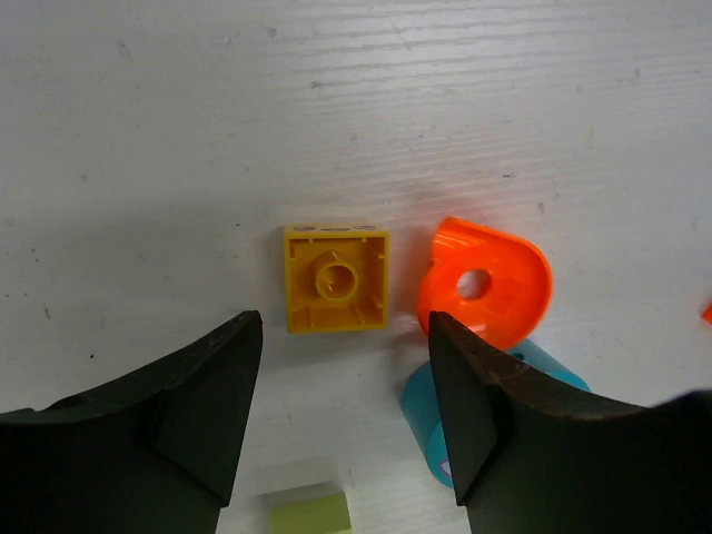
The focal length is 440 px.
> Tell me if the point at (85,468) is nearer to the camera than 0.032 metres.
no
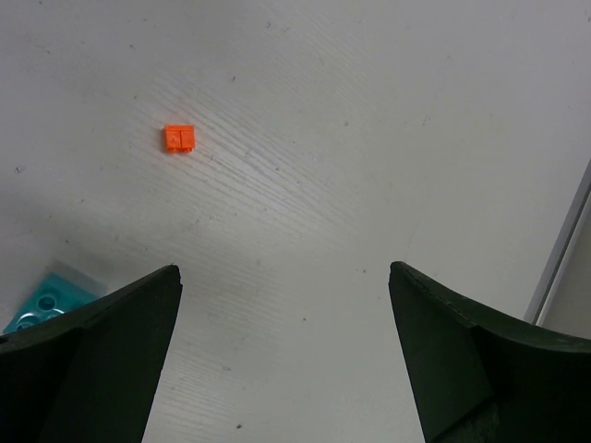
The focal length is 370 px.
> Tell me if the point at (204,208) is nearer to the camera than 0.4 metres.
yes
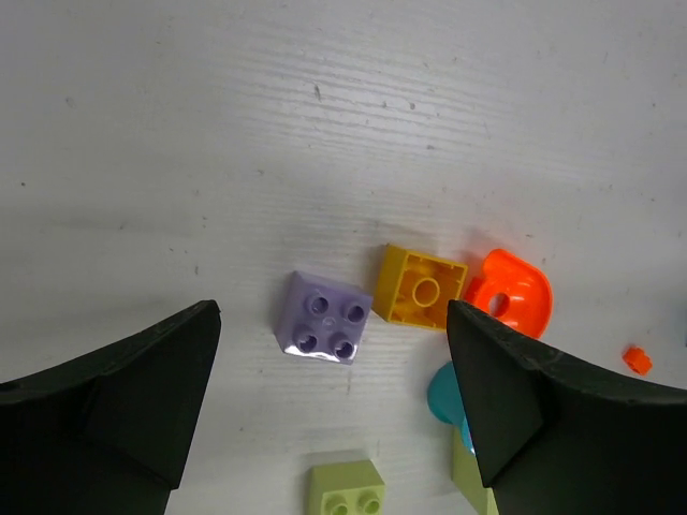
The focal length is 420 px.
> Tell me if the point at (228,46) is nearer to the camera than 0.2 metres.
yes
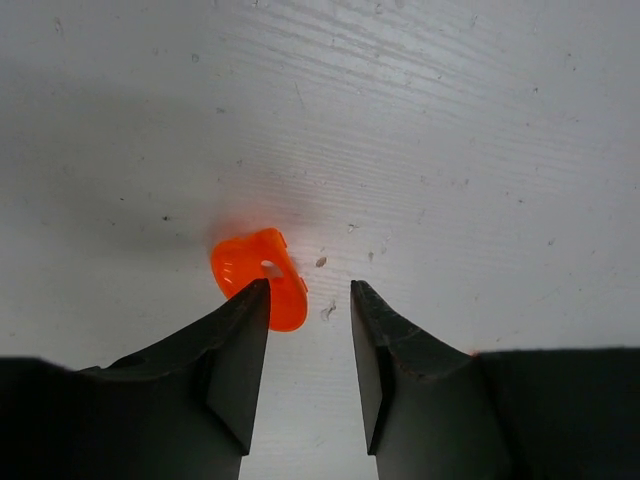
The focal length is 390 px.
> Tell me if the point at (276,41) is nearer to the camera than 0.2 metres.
yes
